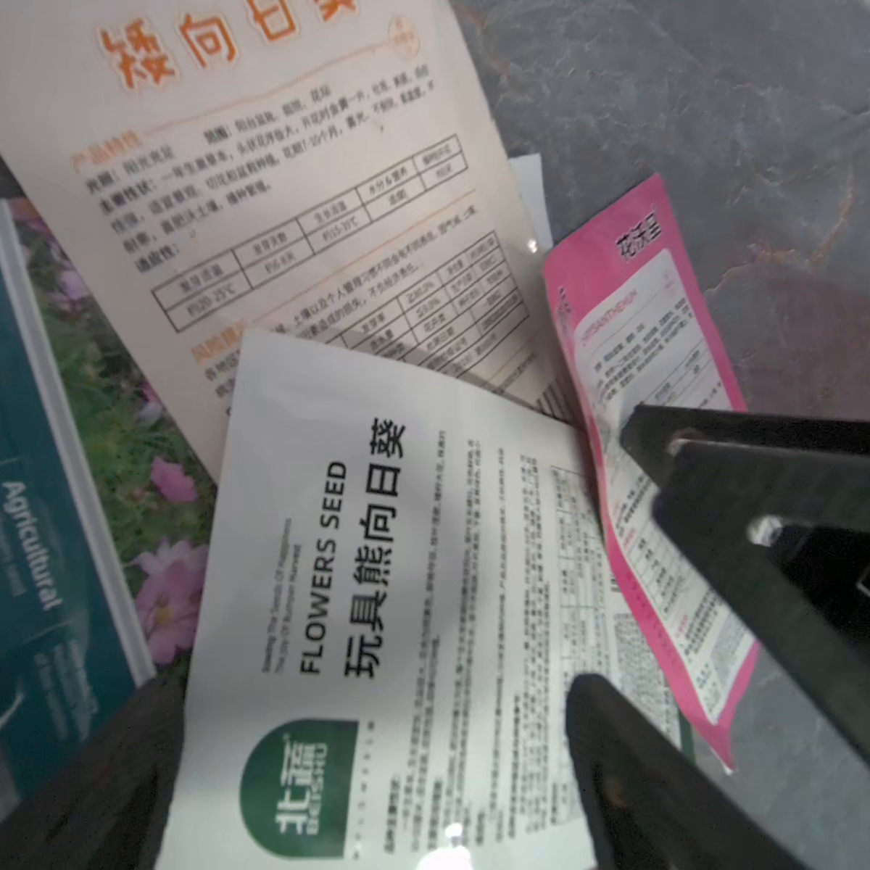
how far r the fingers from the green packet seen at (x=57, y=481)
(in meters) Return JSON. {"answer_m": 0.071}
Measure how far the pink packet seen at (x=637, y=333) sits above or below the gripper's centerline in the wrist view. (in meters) Return JSON. Use signs: + is down. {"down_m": -0.037}
Looking at this photo, what's the depth of the pink packet seen at (x=637, y=333), in meters? Return JSON. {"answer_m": 0.175}
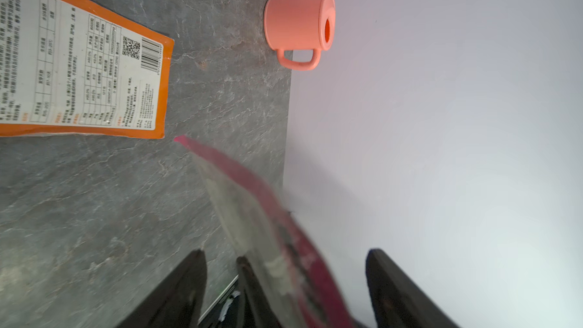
how far r the fingers from the orange packet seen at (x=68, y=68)
(in meters) Return JSON. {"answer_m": 0.224}
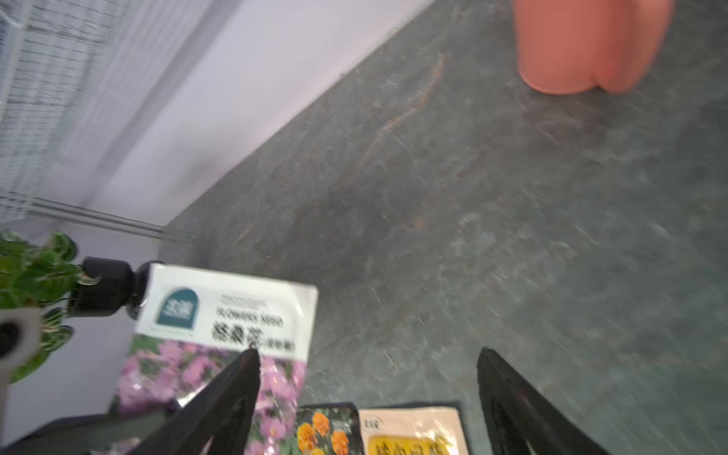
how far r the fingers from the packet seen at (x=418, y=430)
(in meters) Return JSON. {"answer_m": 0.199}
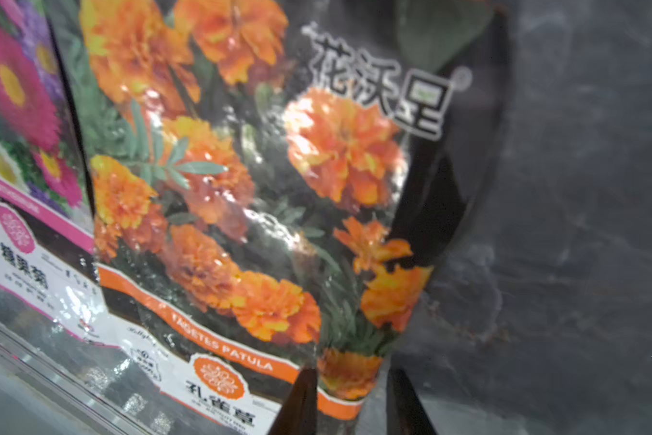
how far r the fingers from the packet seen at (x=289, y=80)
(in meters) Return JSON. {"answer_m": 0.081}
